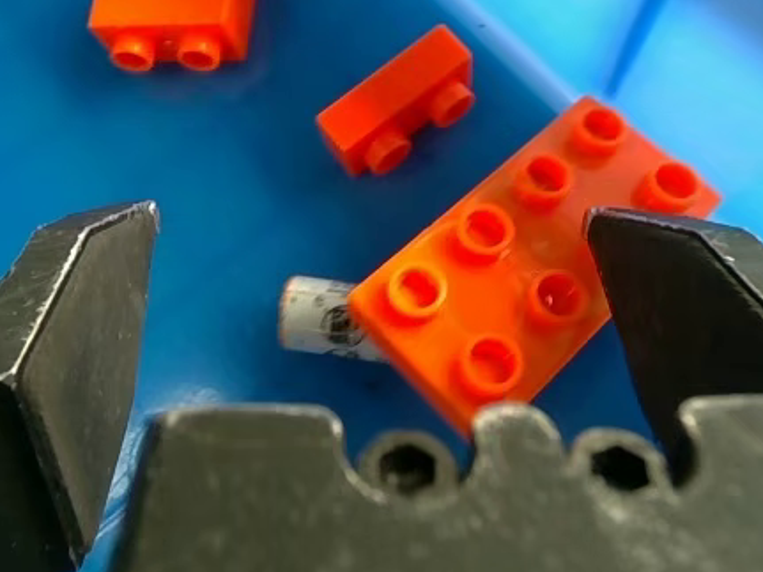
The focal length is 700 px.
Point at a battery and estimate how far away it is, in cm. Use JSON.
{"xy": [330, 321], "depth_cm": 12.2}
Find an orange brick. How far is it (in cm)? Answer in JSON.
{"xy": [528, 271], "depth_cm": 11.2}
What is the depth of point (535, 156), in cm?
11.8
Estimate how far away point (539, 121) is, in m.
0.142
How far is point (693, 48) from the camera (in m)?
0.132
